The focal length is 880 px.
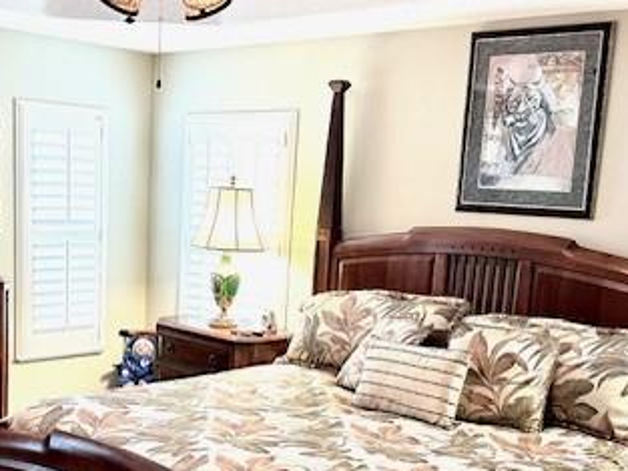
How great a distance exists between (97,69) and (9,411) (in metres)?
2.17

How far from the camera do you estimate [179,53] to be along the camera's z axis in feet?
18.7

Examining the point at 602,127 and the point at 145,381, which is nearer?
the point at 602,127

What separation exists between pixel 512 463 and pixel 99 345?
3.38 m

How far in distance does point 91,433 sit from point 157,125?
3268 mm

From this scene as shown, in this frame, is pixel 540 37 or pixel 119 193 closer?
pixel 540 37

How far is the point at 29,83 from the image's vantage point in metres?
5.13

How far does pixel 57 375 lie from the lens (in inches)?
212

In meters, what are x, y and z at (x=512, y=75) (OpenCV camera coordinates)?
(0.89, -0.72, 4.24)

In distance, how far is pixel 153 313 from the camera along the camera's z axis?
5884 mm

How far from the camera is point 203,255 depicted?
558 centimetres

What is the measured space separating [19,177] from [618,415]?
350 centimetres

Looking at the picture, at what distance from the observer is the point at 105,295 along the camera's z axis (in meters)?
5.64

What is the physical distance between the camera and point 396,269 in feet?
14.8

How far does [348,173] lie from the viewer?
484 centimetres

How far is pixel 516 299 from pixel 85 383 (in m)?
2.87

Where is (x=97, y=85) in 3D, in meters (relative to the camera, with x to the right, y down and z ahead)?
(-1.35, -0.93, 5.50)

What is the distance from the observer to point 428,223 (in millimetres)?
4531

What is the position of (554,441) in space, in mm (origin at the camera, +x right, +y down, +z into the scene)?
(861, 747, 3225)

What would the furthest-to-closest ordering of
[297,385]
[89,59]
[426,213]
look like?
[89,59] > [426,213] > [297,385]

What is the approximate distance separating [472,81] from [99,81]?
238 cm

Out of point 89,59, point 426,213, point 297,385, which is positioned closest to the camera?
point 297,385

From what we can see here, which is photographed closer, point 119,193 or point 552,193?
point 552,193
